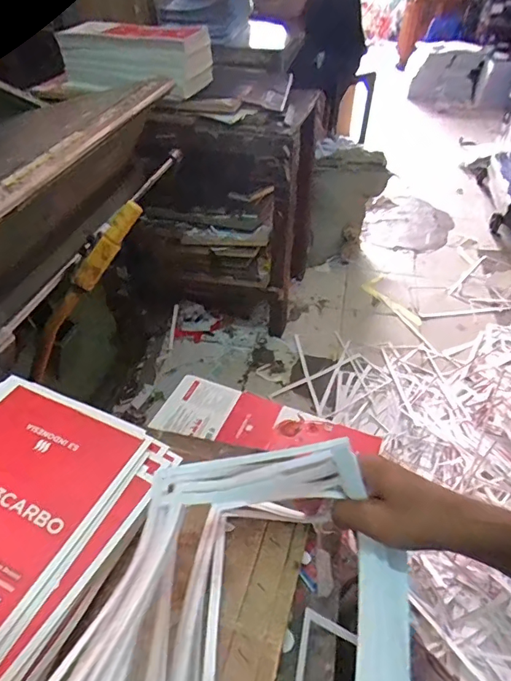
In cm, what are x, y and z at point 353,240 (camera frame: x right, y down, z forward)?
(44.9, -46.0, 219.1)

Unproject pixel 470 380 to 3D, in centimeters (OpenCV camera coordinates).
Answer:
(70.2, 12.9, 155.8)

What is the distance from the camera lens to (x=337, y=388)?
1591mm

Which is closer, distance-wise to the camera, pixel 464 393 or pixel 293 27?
pixel 464 393

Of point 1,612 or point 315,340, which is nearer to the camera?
point 1,612

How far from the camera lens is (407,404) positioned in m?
1.522

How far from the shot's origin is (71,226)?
108.2 centimetres

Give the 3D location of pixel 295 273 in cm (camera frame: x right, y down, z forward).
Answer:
(16.7, -28.4, 201.8)

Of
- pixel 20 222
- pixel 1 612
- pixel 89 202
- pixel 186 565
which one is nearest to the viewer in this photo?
pixel 1 612

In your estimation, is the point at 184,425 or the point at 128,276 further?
the point at 128,276

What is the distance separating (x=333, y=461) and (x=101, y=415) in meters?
0.230

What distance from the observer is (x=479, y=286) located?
2.011 metres

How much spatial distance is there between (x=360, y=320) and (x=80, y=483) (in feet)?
5.059

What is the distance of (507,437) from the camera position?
1365 millimetres

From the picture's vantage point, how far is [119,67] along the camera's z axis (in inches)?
55.77

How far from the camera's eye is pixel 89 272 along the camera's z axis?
87.1 cm

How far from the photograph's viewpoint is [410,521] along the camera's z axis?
1.199ft

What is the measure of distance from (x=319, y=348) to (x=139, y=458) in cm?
132.5

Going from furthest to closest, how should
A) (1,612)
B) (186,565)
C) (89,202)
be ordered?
1. (89,202)
2. (186,565)
3. (1,612)

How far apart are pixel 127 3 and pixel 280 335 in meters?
1.222

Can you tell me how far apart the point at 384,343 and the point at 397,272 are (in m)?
0.478

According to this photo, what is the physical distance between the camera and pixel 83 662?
25.0 centimetres

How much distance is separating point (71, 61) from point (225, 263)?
762mm
